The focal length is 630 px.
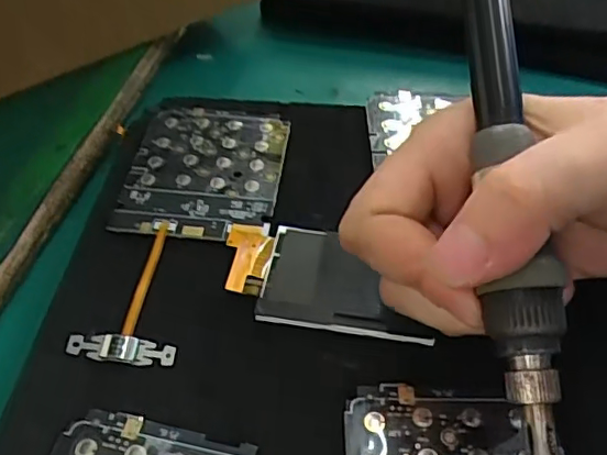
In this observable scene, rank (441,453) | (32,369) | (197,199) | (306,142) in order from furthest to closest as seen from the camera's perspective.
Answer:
1. (306,142)
2. (197,199)
3. (32,369)
4. (441,453)

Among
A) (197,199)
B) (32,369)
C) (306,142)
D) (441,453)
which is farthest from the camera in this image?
(306,142)

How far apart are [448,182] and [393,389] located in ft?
0.213

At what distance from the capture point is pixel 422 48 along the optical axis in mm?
382

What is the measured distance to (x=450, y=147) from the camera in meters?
0.175

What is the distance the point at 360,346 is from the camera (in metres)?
0.210

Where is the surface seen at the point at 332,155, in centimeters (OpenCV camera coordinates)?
(1.3, -3.1, 27.2)

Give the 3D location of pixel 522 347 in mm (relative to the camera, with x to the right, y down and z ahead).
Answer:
(53, 29, 151)

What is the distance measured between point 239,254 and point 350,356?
56 mm

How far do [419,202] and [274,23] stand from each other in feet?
0.821

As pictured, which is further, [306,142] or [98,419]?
[306,142]

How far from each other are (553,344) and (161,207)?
6.12 inches

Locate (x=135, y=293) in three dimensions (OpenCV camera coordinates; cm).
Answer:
(-5.8, 2.3, 21.7)

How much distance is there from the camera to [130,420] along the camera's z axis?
7.25 inches

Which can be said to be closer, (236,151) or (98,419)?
(98,419)

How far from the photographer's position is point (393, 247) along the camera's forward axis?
0.555ft

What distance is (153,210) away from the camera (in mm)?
246

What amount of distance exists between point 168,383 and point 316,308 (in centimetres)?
5.4

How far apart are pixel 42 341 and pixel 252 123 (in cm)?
12.8

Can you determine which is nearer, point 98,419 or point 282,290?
point 98,419

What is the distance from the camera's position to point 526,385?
5.97 inches

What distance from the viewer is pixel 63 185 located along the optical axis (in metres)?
0.276

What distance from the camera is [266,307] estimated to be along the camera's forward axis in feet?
0.704
